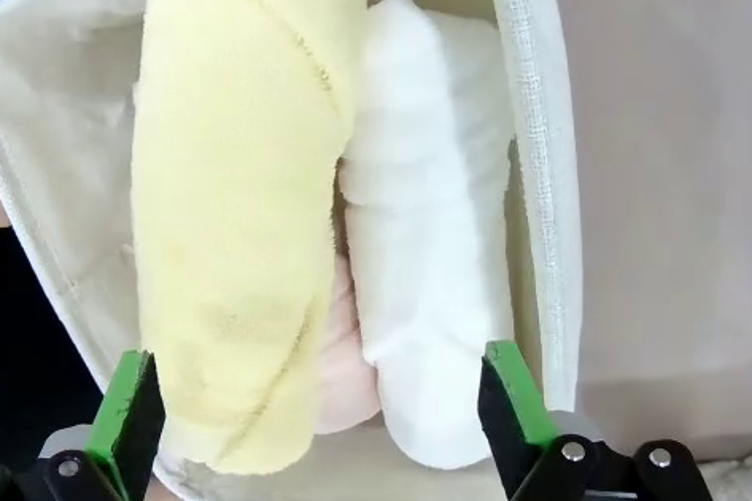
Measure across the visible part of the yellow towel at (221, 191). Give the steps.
Physical size ≈ 6.9 cm
Edges: (132, 185), (331, 200)
Apparent size = √((331 - 132)² + (200 - 185)²) = 200 px
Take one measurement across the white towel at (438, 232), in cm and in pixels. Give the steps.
Physical size ≈ 6.6 cm
Edges: (348, 232), (504, 232)
Apparent size = 504 - 348 = 156 px
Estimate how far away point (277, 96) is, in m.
0.17
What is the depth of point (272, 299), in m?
0.20
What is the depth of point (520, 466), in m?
0.10
